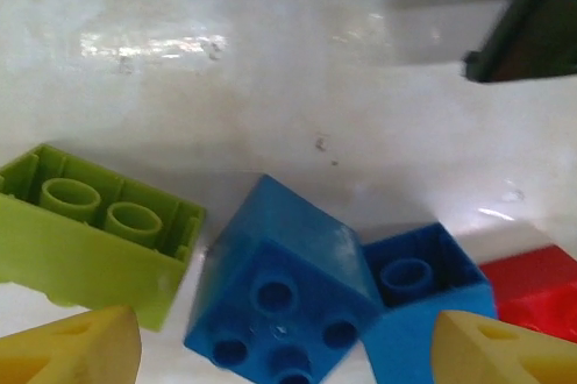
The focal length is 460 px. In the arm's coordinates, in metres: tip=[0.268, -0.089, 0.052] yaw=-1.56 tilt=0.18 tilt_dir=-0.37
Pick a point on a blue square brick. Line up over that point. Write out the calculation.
Blue square brick: at (284, 301)
Going straight down, the gripper lands at: (285, 331)
Offset right in the picture ≈ 0.000 m
Offset up in the picture ≈ 0.008 m
Picture right, in the arm's axes = (cos(yaw), sin(yaw)) = (cos(-1.56), sin(-1.56)) = (0.011, -1.000)
Picture up, in the arm's axes = (-sin(yaw), cos(yaw)) = (1.000, 0.011)
Move = offset right * picture right + offset up * picture up = 0.000 * (0.011, -1.000) + 0.008 * (1.000, 0.011) = (0.008, 0.000) m
New position = tip + move = (0.268, -0.089) + (0.008, 0.000) = (0.276, -0.089) m
Distance to move = sqrt(0.008^2 + 0.000^2) = 0.008 m
Lined up before the move (within 0.02 m)? 0.008 < 0.02, so yes
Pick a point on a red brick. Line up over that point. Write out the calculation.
Red brick: at (546, 289)
Going straight down, the gripper lands at: (285, 331)
Offset right in the picture ≈ 0.071 m
Offset up in the picture ≈ -0.006 m, after correcting for the viewing angle (in raw pixels, the point is above the landing spot)
Picture right, in the arm's axes = (cos(yaw), sin(yaw)) = (cos(-1.56), sin(-1.56)) = (0.011, -1.000)
Picture up, in the arm's axes = (-sin(yaw), cos(yaw)) = (1.000, 0.011)
Move = offset right * picture right + offset up * picture up = 0.071 * (0.011, -1.000) + (-0.006) * (1.000, 0.011) = (-0.005, -0.071) m
New position = tip + move = (0.268, -0.089) + (-0.005, -0.071) = (0.263, -0.160) m
Distance to move = sqrt((-0.005)^2 + (-0.071)^2) = 0.071 m
Lined up before the move (within 0.02 m)? 0.071 >= 0.02, so no
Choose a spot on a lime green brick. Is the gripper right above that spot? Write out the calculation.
Lime green brick: at (75, 232)
Going straight down, the gripper lands at: (285, 331)
Offset right in the picture ≈ -0.043 m
Offset up in the picture ≈ 0.018 m
Picture right, in the arm's axes = (cos(yaw), sin(yaw)) = (cos(-1.56), sin(-1.56)) = (0.011, -1.000)
Picture up, in the arm's axes = (-sin(yaw), cos(yaw)) = (1.000, 0.011)
Move = offset right * picture right + offset up * picture up = -0.043 * (0.011, -1.000) + 0.018 * (1.000, 0.011) = (0.018, 0.043) m
New position = tip + move = (0.268, -0.089) + (0.018, 0.043) = (0.286, -0.046) m
Distance to move = sqrt(0.018^2 + 0.043^2) = 0.047 m
Lined up (within 0.02 m)? 0.047 >= 0.02, so no
